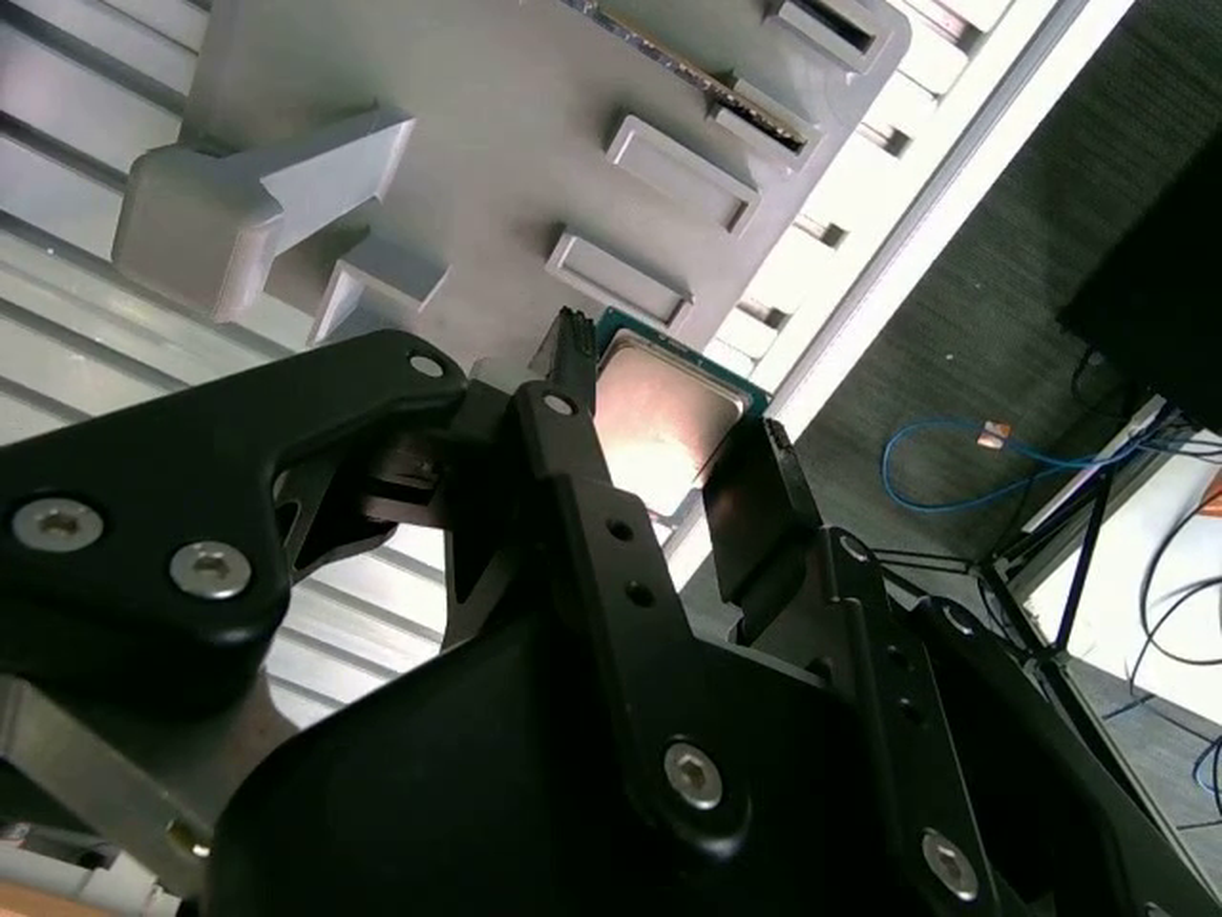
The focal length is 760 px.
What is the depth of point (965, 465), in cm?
133.2
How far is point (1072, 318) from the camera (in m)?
1.15
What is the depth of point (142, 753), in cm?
6.2
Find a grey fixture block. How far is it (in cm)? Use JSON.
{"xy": [579, 262], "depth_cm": 29.2}
